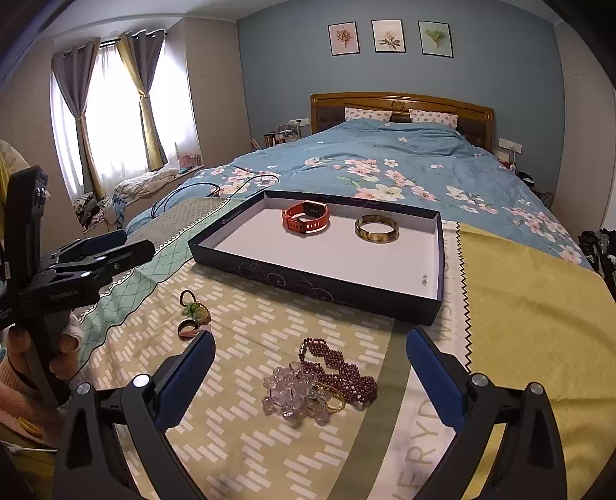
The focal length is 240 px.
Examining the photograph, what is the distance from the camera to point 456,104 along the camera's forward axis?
1420 millimetres

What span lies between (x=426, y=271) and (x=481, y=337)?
0.332 feet

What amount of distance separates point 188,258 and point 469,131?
2.26 metres

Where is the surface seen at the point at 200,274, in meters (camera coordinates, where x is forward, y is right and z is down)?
(0.276, -0.137, 0.010)

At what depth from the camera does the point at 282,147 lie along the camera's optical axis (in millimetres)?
1355

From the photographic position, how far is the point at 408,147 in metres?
1.25

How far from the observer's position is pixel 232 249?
0.31m

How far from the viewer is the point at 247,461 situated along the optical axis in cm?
11.1

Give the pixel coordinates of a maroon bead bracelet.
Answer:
[339, 371]

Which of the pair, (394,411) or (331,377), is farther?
(331,377)

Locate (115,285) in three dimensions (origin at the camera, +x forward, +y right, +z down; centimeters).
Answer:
(26.6, -29.1, 2.9)

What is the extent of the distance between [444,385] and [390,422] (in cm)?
8.7

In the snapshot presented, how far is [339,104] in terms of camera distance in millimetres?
1920

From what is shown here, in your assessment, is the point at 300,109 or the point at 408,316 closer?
the point at 408,316

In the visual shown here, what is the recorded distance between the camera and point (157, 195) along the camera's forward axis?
1.84 m

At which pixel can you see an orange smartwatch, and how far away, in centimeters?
(306, 222), 31.9 centimeters

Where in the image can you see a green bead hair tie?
(196,310)

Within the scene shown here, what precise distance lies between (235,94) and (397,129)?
199.5 centimetres

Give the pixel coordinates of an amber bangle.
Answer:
(376, 228)

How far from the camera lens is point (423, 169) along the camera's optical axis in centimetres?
86.9

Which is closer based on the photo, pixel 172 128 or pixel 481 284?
pixel 481 284

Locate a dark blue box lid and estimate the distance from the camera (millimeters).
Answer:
(308, 279), 217 millimeters
